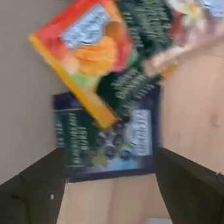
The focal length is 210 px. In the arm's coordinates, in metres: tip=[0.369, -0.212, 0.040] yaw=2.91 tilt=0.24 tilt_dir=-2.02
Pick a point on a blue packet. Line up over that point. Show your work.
Blue packet: pixel (107, 142)
Where the gripper would land: (104, 139)
Error right in the image ~ 0.002 m
Error up in the image ~ -0.003 m
Image right, in the arm's axes = (cos(yaw), sin(yaw)) = (cos(2.91), sin(2.91)) = (-0.973, 0.230)
Image up, in the arm's axes = (-sin(yaw), cos(yaw)) = (-0.230, -0.973)
Move = error right * image right + error up * image up = 0.002 * (-0.973, 0.230) + (-0.003) * (-0.230, -0.973) = (-0.001, 0.003) m
Target = tip + move = (0.369, -0.212) + (-0.001, 0.003) = (0.368, -0.209) m
Distance to move = sqrt((-0.001)**2 + 0.003**2) = 0.003 m
Lined up already (within 0.02 m)? 0.003 < 0.02, so yes
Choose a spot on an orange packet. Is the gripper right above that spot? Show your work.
Orange packet: pixel (81, 50)
Where the gripper would land: (104, 139)
Error right in the image ~ -0.016 m
Error up in the image ~ 0.059 m
Image right, in the arm's axes = (cos(yaw), sin(yaw)) = (cos(2.91), sin(2.91)) = (-0.973, 0.230)
Image up, in the arm's axes = (-sin(yaw), cos(yaw)) = (-0.230, -0.973)
Move = error right * image right + error up * image up = -0.016 * (-0.973, 0.230) + 0.059 * (-0.230, -0.973) = (0.002, -0.061) m
Target = tip + move = (0.369, -0.212) + (0.002, -0.061) = (0.371, -0.273) m
Distance to move = sqrt(0.002**2 + (-0.061)**2) = 0.061 m
Lined up (within 0.02 m)? 0.061 >= 0.02, so no
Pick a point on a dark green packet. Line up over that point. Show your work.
Dark green packet: pixel (174, 27)
Where the gripper would land: (104, 139)
Error right in the image ~ 0.045 m
Error up in the image ~ 0.075 m
Image right, in the arm's axes = (cos(yaw), sin(yaw)) = (cos(2.91), sin(2.91)) = (-0.973, 0.230)
Image up, in the arm's axes = (-sin(yaw), cos(yaw)) = (-0.230, -0.973)
Move = error right * image right + error up * image up = 0.045 * (-0.973, 0.230) + 0.075 * (-0.230, -0.973) = (-0.061, -0.063) m
Target = tip + move = (0.369, -0.212) + (-0.061, -0.063) = (0.308, -0.275) m
Distance to move = sqrt((-0.061)**2 + (-0.063)**2) = 0.088 m
Lined up already (within 0.02 m)? 0.088 >= 0.02, so no
